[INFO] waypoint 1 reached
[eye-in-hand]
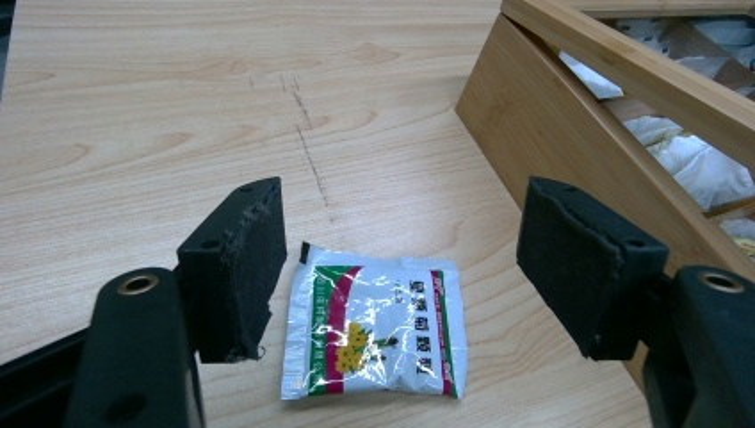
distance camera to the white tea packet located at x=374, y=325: 17.0 cm
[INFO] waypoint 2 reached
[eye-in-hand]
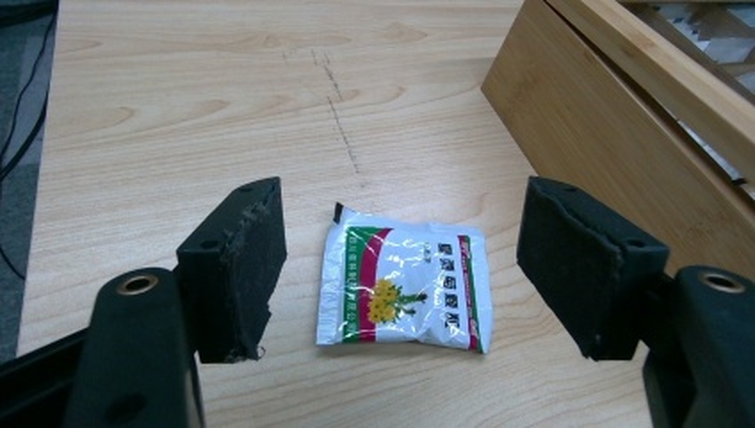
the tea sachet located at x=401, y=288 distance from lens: 17.6 cm
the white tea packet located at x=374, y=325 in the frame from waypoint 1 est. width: 8.2 cm
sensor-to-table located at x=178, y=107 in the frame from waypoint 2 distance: 22.1 cm
